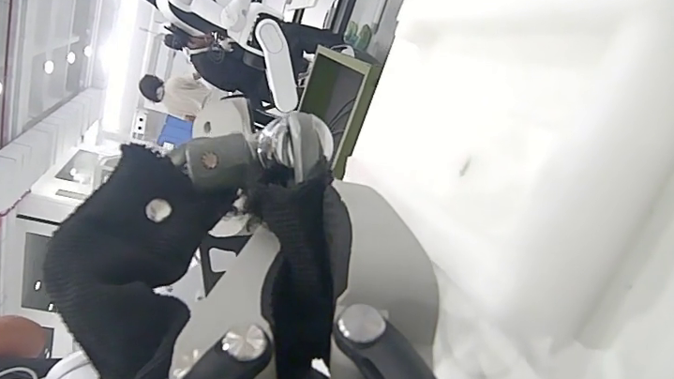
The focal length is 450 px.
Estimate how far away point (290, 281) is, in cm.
12.2
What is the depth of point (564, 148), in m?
0.185
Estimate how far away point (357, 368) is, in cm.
8.6
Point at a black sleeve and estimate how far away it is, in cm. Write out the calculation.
Pixel: (106, 256)
Endpoints: (89, 357), (166, 160)
Size in the image = √((166 − 89)² + (357 − 160)²) = 212 px
Actual size ≈ 5.3 cm
Distance from the camera = focal length × actual size / size in the image = 450 × 5.3 / 212 = 11.2 cm
